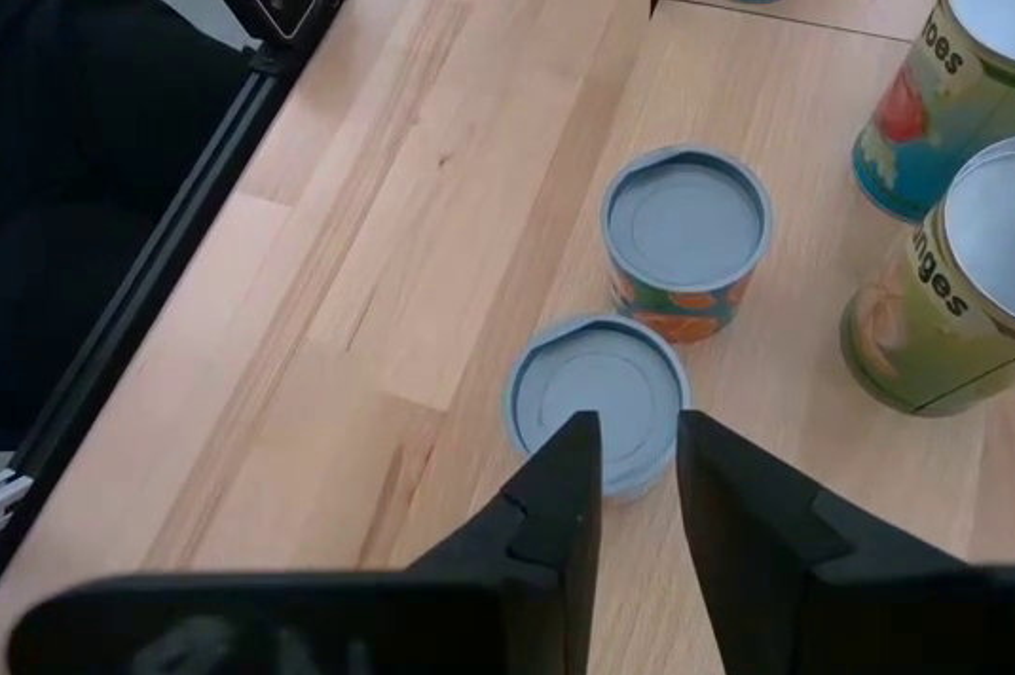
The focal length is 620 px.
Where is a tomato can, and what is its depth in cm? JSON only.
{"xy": [687, 213], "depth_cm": 24.4}
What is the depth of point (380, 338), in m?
0.340
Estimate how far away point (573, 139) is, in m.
0.374
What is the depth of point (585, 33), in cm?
40.2
